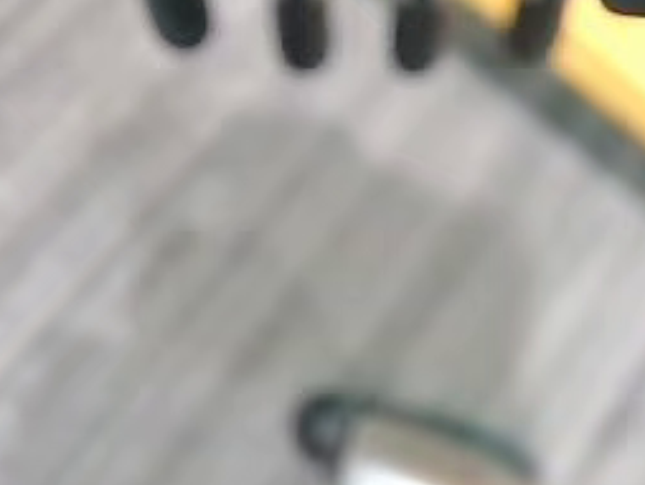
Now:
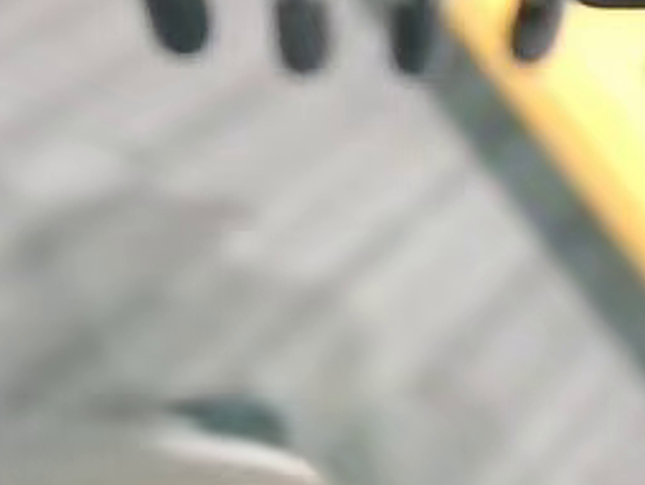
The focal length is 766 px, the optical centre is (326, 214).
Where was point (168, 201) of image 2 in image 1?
[408, 413]
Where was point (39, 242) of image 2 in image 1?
out of view
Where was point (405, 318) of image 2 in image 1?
out of view
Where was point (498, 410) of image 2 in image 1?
out of view
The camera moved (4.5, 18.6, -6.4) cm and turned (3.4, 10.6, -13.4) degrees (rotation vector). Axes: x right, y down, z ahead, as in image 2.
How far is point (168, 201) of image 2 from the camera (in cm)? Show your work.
Match in image 1: (408, 413)
Lens distortion: small
Without the rotation = (408, 413) rotated by (-3.4, -10.6, 13.4) degrees = (212, 460)
Shift in y = 460 - 201 = 259 px
Pixels from centre = 460 - 214 = 246 px
Depth = (focal length × move down - pixels from centre × move ahead) / shift = (766 × 18.6 - 246 × (-6.4)) / 259 = (14247.6 - (-1574.4)) / 259 = 15822 / 259 = 61.1 cm
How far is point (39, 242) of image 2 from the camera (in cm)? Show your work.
Match in image 1: out of view, so can't triangulate
Depth ≈ 57.1 cm
